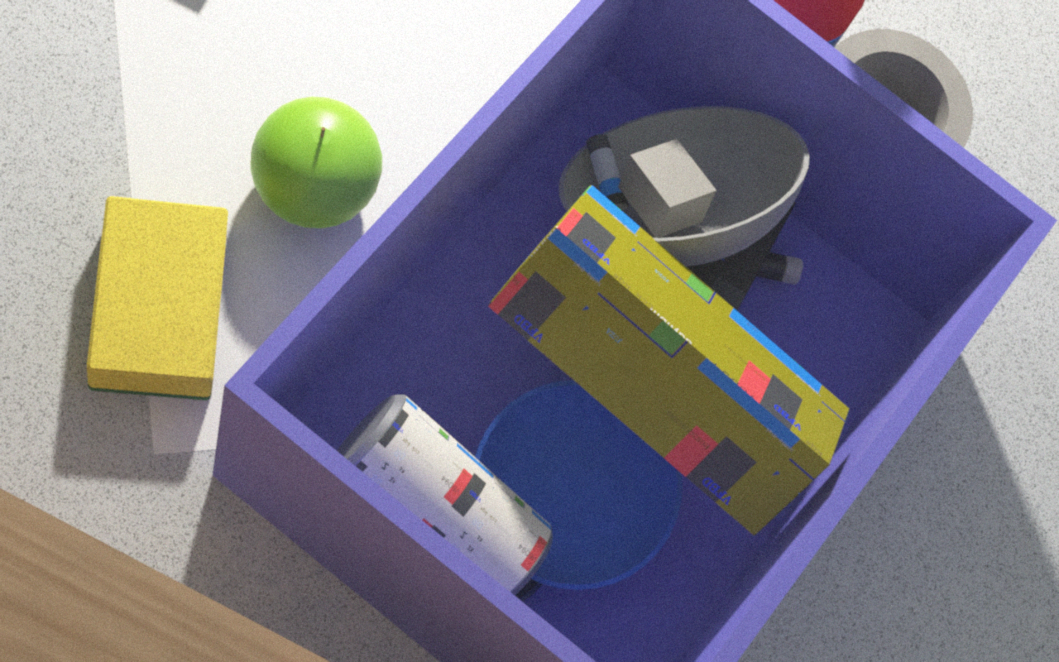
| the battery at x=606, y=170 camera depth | 121.5 cm |
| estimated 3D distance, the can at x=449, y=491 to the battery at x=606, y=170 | 25.4 cm |
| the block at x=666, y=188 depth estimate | 117.7 cm |
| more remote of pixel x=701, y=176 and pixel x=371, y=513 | pixel x=701, y=176 |
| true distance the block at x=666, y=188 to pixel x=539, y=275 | 13.5 cm |
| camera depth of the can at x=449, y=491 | 107.2 cm |
